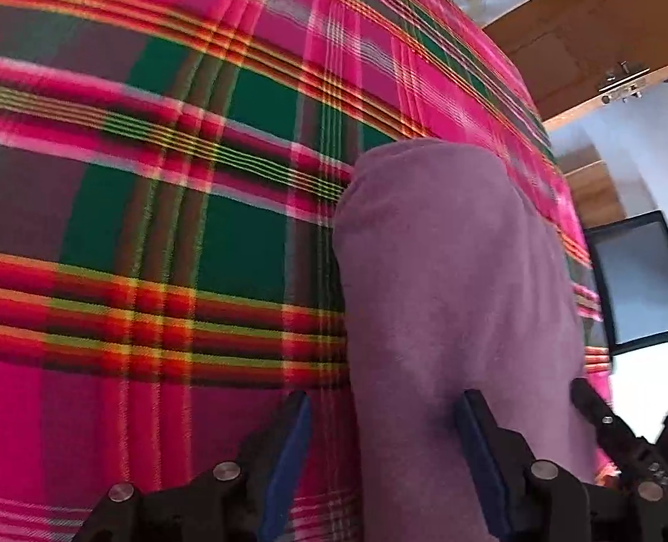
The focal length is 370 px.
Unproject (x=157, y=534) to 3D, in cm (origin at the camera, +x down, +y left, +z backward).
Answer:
(5.9, 4.4, -6.3)

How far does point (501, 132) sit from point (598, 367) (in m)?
0.299

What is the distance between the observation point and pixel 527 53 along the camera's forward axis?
113.9 centimetres

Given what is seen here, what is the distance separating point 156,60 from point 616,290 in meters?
1.275

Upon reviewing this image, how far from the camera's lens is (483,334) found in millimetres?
125

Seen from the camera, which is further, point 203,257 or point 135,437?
point 203,257

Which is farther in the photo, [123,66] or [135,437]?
[123,66]

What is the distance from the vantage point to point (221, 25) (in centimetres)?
15.9

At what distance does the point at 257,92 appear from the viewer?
161 millimetres

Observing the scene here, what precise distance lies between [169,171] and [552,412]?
0.191 m

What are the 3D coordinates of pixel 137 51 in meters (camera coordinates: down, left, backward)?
(-0.097, 0.090, -0.126)

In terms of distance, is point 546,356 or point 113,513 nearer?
point 113,513

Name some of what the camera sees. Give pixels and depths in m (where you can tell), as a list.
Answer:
- wooden door [662, 17]
- dark screen [641, 282]: 0.872 m
- folded purple garment [451, 313]: 0.123 m

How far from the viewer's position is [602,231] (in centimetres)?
97.6

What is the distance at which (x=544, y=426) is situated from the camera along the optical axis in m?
0.133

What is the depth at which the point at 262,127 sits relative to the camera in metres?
0.156

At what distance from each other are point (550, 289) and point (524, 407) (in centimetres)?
6.7

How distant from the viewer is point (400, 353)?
115 millimetres
